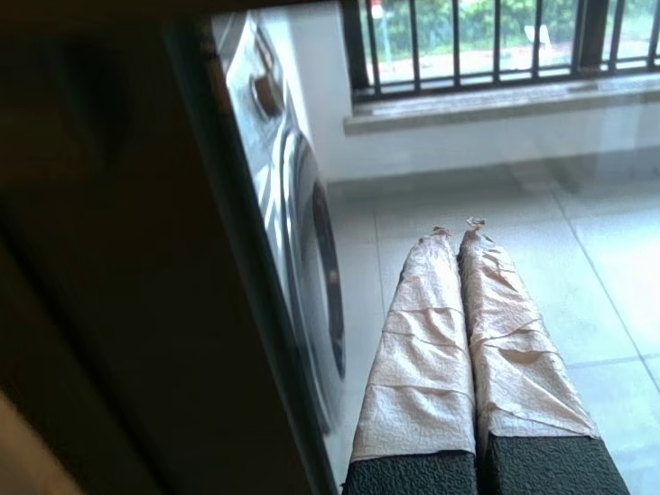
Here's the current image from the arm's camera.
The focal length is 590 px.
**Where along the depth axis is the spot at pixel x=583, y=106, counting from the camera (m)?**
Relative to the camera, the spot at pixel x=583, y=106 sits at a depth of 1.835 m.

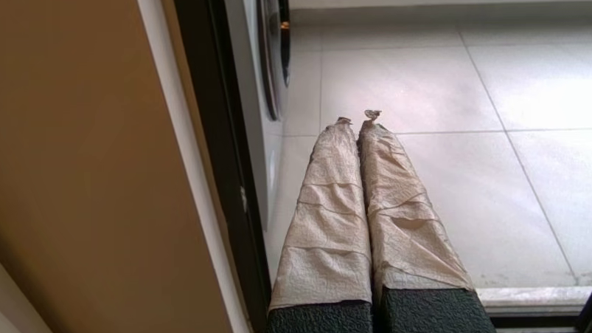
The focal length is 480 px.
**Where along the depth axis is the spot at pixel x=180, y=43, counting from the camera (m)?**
Relative to the camera, the spot at pixel x=180, y=43 sits at a depth of 0.543 m.

